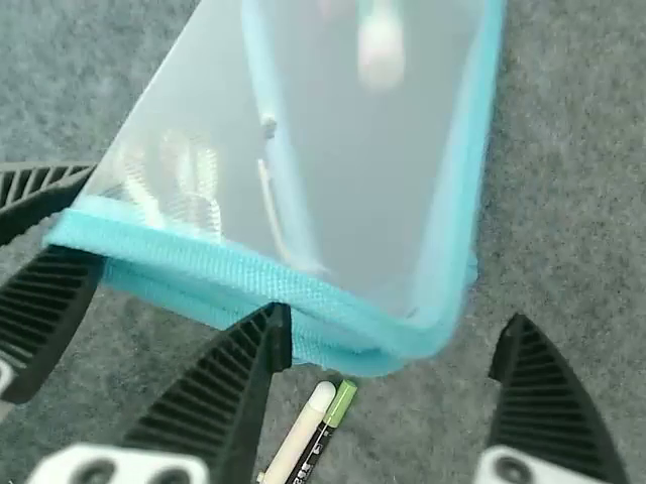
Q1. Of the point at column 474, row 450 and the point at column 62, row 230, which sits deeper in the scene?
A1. The point at column 474, row 450

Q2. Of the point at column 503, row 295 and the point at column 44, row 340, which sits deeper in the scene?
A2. The point at column 503, row 295

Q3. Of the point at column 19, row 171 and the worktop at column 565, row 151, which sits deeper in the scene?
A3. The worktop at column 565, row 151

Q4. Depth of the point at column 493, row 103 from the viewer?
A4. Around 249 millimetres

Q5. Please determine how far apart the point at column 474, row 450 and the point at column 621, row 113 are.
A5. Around 207 millimetres

